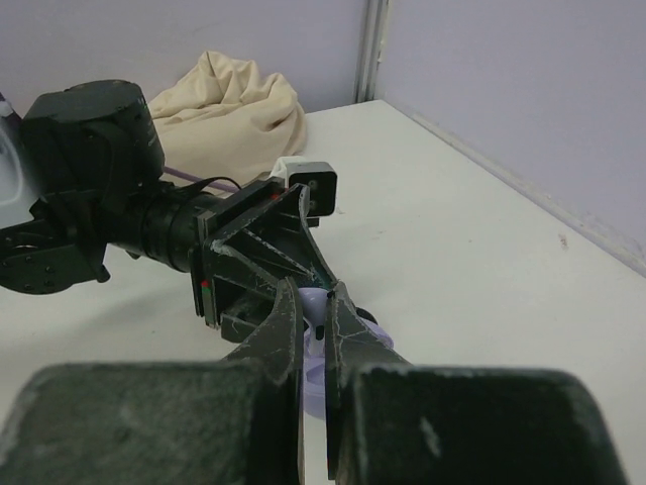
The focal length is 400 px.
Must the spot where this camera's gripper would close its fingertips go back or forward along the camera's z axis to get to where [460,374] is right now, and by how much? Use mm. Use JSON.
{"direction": "back", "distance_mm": 115}

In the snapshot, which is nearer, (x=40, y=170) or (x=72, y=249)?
(x=40, y=170)

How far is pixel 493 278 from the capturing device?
1.470 ft

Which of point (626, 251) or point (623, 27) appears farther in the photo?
point (626, 251)

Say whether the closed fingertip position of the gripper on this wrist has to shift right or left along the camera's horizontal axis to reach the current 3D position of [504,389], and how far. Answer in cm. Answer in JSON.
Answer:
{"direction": "right", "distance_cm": 1.7}

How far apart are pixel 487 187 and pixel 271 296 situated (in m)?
0.47

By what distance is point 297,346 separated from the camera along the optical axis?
8.7 centimetres

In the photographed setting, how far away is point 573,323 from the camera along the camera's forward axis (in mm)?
407

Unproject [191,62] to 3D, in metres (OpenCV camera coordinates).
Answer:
(-0.210, -0.289, 0.623)

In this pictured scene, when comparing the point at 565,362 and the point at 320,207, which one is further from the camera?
the point at 565,362

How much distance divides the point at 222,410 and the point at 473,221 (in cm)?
53.1

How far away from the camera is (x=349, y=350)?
82 millimetres

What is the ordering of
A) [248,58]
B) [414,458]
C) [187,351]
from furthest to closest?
[248,58] → [187,351] → [414,458]

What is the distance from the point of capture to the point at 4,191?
0.724 feet

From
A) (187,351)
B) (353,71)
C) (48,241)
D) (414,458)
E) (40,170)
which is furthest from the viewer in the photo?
(353,71)

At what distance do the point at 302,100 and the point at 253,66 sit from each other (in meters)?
0.16

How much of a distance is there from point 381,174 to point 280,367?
54.0 cm

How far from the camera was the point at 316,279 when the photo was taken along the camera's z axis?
8.40 inches

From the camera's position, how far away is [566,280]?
453mm

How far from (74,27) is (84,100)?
0.41m

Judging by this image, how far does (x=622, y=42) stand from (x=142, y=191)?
1.649 feet

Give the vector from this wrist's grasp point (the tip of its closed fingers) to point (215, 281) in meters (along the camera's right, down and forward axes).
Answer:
(-0.057, 0.004, 0.067)

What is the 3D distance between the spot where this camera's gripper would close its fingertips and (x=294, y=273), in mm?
68

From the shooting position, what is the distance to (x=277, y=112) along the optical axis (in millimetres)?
548

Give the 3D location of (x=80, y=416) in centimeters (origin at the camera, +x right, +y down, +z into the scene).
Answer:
(-2.0, 1.4, 3.2)

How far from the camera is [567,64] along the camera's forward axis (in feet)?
1.55

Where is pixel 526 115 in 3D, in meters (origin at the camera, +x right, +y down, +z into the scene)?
(0.281, -0.177, 0.540)
